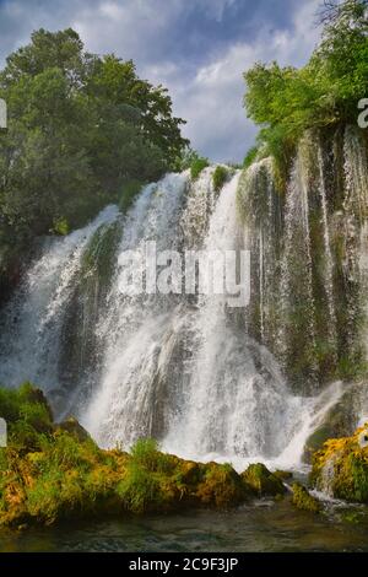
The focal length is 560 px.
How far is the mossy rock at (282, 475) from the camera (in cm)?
989.1
